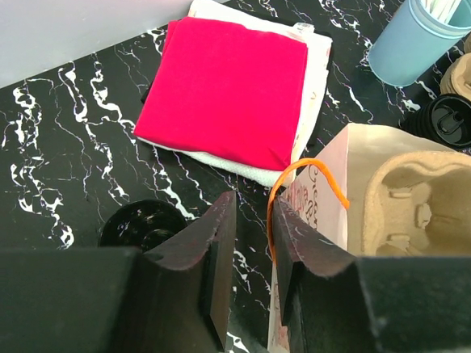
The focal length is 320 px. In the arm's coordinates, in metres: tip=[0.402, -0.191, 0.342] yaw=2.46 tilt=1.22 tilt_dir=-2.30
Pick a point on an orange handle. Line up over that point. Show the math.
Orange handle: pixel (321, 166)
Where the gripper would land: (226, 253)
Error right in the picture ≈ 0.066 m
Error up in the picture ≈ 0.054 m
Picture right, in the arm's axes = (cos(yaw), sin(yaw)) = (cos(2.46), sin(2.46)) = (-0.777, 0.630)
Picture up, in the arm's axes = (-sin(yaw), cos(yaw)) = (-0.630, -0.777)
Move = error right × picture right + error up × picture up = 0.066 × (-0.777, 0.630) + 0.054 × (-0.630, -0.777) = (-0.085, 0.000) m
New position = tip + move = (0.402, -0.191) + (-0.085, 0.000) = (0.317, -0.191) m
Length of the move = √((-0.085)² + 0.000²) = 0.085 m
Lined up to begin with (within 0.02 m)? 0.085 ≥ 0.02, so no
